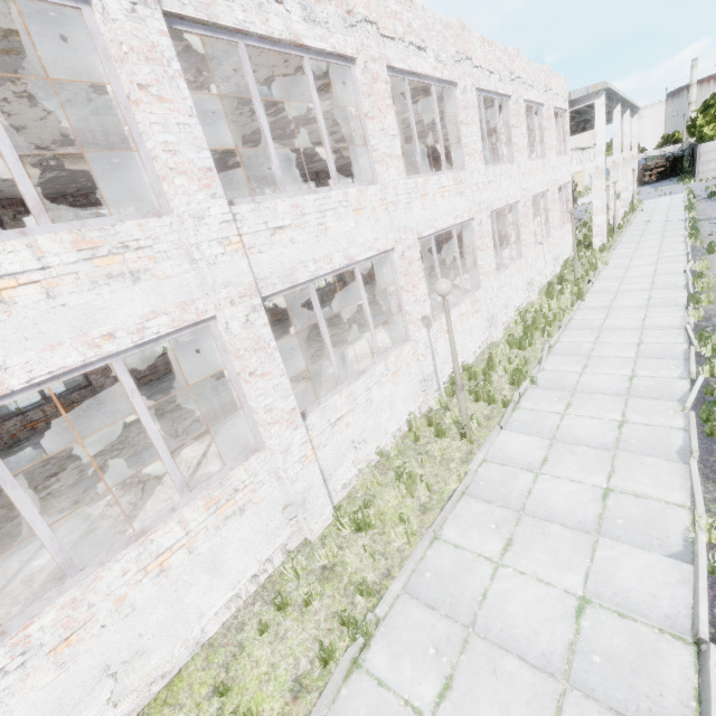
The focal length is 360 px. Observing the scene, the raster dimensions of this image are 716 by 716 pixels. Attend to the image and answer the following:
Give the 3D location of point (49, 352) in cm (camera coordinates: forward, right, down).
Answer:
(358, -308, -5)

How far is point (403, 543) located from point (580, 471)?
128 inches

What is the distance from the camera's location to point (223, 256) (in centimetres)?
470

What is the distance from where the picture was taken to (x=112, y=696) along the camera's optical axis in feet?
13.5

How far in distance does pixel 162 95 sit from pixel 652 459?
8700 millimetres

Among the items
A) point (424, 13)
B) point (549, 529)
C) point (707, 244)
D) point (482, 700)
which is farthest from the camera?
point (707, 244)

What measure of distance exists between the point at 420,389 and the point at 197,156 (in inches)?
260

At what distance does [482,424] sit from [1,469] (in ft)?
25.4

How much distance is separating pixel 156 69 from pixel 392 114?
4723 millimetres

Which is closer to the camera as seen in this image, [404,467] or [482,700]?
[482,700]

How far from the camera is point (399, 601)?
482 centimetres

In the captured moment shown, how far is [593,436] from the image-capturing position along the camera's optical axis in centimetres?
680

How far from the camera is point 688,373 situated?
791cm

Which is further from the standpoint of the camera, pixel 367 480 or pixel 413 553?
pixel 367 480

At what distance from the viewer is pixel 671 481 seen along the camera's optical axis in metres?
5.47

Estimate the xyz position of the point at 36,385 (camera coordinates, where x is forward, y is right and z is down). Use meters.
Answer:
(3.61, -3.24, 0.28)

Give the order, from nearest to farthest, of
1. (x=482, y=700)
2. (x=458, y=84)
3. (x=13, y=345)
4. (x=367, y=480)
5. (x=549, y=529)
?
(x=13, y=345)
(x=482, y=700)
(x=549, y=529)
(x=367, y=480)
(x=458, y=84)

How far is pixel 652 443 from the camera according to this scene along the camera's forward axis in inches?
247

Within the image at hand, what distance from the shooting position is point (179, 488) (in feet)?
15.5

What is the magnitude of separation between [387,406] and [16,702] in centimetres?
639

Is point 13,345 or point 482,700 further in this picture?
point 482,700

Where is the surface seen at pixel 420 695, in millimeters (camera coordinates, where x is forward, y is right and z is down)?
(3834, 665, 3612)

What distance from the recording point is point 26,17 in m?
4.21
